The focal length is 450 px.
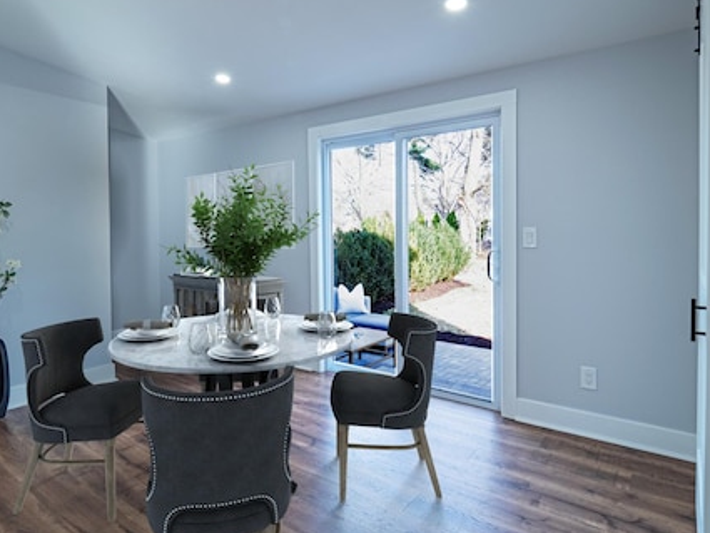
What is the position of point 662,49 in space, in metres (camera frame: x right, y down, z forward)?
(1.77, -1.27, 2.76)

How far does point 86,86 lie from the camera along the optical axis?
11.6 ft

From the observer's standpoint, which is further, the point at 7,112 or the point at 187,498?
the point at 7,112

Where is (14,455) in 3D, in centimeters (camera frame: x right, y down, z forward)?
(-200, 110, 253)

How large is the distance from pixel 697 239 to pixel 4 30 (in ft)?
14.5

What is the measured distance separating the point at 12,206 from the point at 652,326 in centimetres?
439

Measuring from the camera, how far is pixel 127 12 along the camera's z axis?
95.6 inches

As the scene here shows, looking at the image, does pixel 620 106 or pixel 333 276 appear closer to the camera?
pixel 620 106

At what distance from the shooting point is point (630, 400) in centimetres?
296

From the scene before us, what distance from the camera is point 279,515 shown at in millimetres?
1437

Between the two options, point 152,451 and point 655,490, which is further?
point 655,490

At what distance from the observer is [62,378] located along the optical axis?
86.1 inches

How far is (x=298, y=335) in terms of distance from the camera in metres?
2.21

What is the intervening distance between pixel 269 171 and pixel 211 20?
1.88m

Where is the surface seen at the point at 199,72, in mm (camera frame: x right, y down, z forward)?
(-1179, -1460, 3262)

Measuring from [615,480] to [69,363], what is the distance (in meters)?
2.89

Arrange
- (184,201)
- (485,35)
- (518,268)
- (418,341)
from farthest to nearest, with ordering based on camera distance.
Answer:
(184,201)
(518,268)
(485,35)
(418,341)

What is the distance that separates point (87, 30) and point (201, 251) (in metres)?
2.59

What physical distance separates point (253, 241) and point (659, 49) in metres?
2.64

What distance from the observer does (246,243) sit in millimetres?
1857

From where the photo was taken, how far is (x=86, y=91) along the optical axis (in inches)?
140

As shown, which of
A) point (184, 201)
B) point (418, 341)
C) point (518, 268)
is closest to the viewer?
point (418, 341)

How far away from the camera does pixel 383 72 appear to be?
328 centimetres
